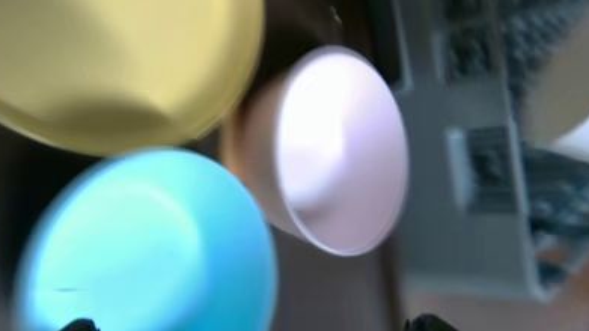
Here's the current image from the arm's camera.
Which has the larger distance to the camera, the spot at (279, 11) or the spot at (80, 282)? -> spot at (279, 11)
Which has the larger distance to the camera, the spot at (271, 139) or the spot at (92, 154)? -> spot at (271, 139)
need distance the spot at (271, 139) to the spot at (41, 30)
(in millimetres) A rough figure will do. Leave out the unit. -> 123
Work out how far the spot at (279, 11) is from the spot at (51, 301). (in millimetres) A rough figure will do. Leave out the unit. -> 224
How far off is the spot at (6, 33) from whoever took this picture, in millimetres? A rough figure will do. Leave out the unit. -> 205
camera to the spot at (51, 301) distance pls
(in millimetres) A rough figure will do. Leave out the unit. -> 209
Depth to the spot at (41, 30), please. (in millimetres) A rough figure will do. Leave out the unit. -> 216
